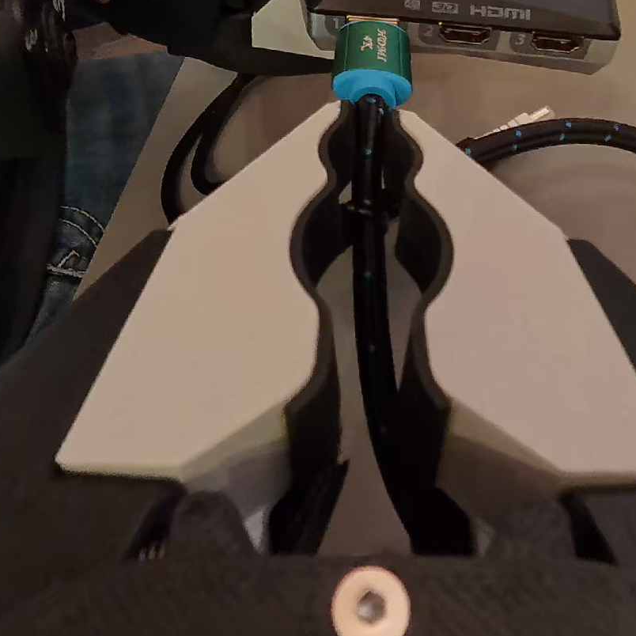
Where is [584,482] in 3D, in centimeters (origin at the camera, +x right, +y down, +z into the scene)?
(2.7, 1.5, 6.7)

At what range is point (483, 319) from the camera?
0.266 feet

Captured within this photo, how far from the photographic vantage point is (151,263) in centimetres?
9.1

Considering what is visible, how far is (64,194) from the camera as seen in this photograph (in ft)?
1.257

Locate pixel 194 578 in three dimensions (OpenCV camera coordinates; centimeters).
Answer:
(-1.0, 2.0, 5.8)

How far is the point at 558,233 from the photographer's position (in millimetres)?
92

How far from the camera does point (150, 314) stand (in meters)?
0.084

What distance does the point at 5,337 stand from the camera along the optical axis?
1.085 feet

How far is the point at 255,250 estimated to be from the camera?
0.302 ft

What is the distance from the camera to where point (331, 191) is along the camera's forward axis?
0.335 ft

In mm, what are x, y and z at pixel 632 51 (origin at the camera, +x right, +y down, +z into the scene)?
(149, -127, 270)

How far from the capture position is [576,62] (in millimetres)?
169
